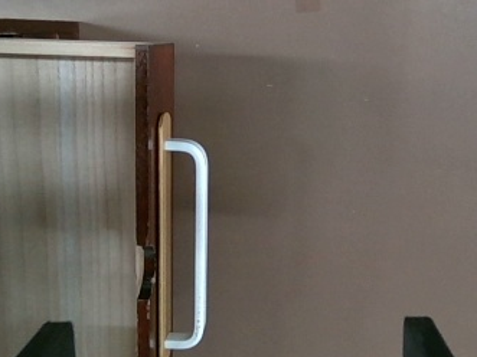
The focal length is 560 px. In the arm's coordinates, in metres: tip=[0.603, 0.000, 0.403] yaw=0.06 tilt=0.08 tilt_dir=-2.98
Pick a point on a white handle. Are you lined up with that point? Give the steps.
White handle: pixel (177, 341)
Spot straight below the gripper: (292, 105)
Offset right in the image: about -0.085 m
Offset up in the image: about -0.166 m
Image right, in the arm's axes = (cos(yaw), sin(yaw)) = (cos(0.06), sin(0.06)) = (0.998, 0.060)
Image up, in the arm's axes = (-sin(yaw), cos(yaw)) = (-0.060, 0.998)
Move = offset right * image right + offset up * image up = -0.085 * (0.998, 0.060) + (-0.166) * (-0.060, 0.998) = (-0.075, -0.171) m
Target = tip + move = (0.603, 0.000) + (-0.075, -0.171) = (0.528, -0.171) m
Length of the move = sqrt((-0.075)^2 + (-0.171)^2) = 0.187 m
Lined up (within 0.02 m)? 0.187 >= 0.02, so no
